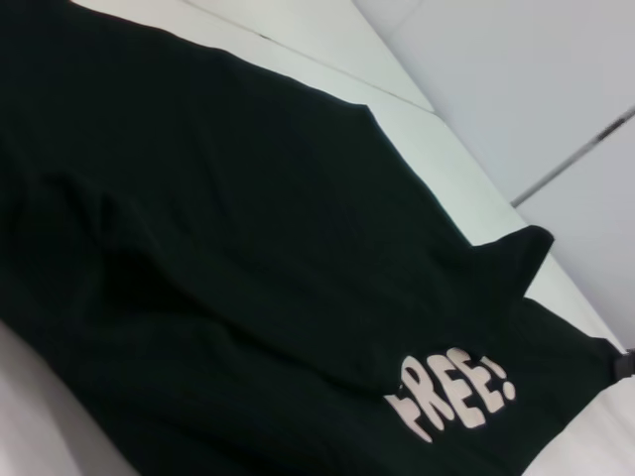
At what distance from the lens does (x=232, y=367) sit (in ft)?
0.87

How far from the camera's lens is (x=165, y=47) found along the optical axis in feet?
1.47

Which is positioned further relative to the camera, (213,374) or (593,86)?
(593,86)

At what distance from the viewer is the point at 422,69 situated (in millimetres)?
1067

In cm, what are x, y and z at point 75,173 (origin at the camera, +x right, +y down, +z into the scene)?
(-11.2, -3.3, 29.2)

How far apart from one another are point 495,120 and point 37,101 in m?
0.83

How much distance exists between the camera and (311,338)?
33.1 cm

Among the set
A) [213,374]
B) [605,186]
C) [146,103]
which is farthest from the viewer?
[605,186]

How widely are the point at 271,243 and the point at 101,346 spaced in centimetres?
15.7

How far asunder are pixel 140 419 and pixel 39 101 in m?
0.18

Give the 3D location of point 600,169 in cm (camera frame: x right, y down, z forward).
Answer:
(43.4, -10.9, 91.4)

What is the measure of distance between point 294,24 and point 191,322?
1.907 feet

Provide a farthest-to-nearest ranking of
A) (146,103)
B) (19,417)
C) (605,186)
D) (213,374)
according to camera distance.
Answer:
1. (605,186)
2. (146,103)
3. (213,374)
4. (19,417)

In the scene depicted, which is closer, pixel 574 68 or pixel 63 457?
pixel 63 457

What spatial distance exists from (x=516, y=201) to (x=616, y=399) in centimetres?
38.5

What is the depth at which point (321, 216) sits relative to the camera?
17.49 inches

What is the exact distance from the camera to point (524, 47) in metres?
0.97

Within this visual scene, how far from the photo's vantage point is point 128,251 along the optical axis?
269 mm

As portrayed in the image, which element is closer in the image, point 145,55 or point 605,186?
point 145,55

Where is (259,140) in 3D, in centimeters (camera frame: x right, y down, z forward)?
(-3.9, -7.7, 46.1)

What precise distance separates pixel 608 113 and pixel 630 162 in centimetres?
7.9

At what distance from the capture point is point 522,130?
97.5 cm

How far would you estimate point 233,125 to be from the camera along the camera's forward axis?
17.61 inches
